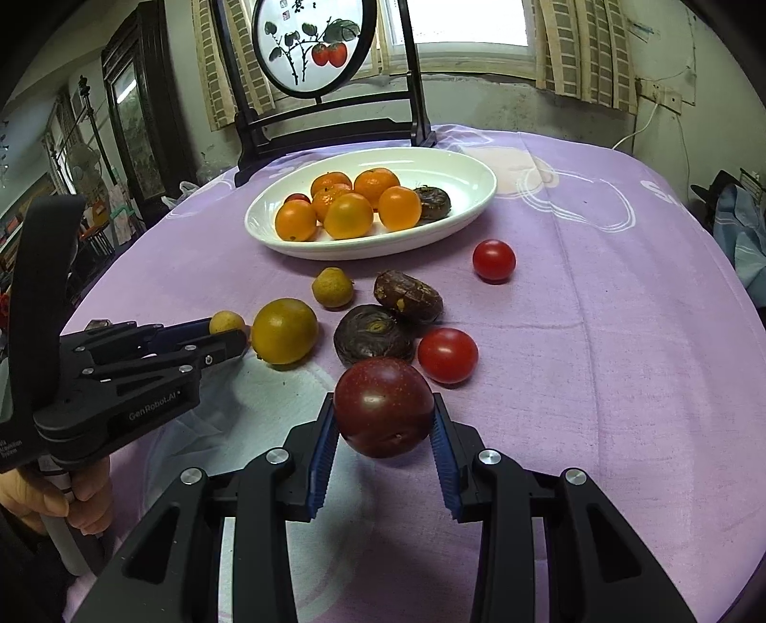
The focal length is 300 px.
<question>To stretch a string straight from the camera to one object, which needs the shorter string, the red tomato at column 448, row 353 or the dark brown fruit at column 384, row 401?</question>
<answer>the dark brown fruit</answer>
<question>For a time-of-flight sensor at the lens, would the small yellow fruit at column 333, row 288 or the dark brown fruit at column 384, row 401 return its echo earlier? Answer the dark brown fruit at column 384, row 401 or the small yellow fruit at column 333, row 288.</question>
<answer>the dark brown fruit</answer>
